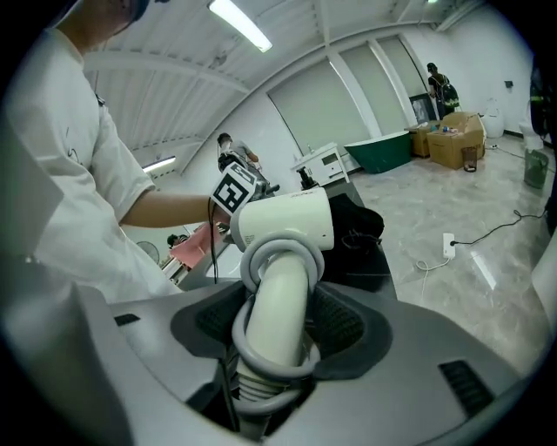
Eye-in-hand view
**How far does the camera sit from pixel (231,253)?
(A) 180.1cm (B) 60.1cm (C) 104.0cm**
B

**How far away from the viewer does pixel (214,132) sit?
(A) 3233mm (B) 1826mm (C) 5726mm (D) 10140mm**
A

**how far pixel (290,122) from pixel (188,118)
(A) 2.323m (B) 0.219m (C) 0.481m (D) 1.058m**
A

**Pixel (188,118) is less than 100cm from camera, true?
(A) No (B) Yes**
A

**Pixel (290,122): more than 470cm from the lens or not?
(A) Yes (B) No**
B

